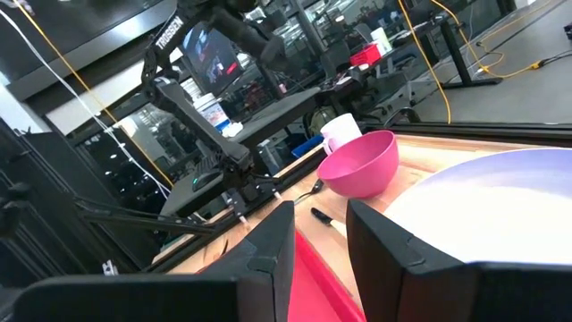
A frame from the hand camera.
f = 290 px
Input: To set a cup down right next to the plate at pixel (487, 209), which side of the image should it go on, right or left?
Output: right
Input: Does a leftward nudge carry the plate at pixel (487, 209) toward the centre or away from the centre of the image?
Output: toward the centre
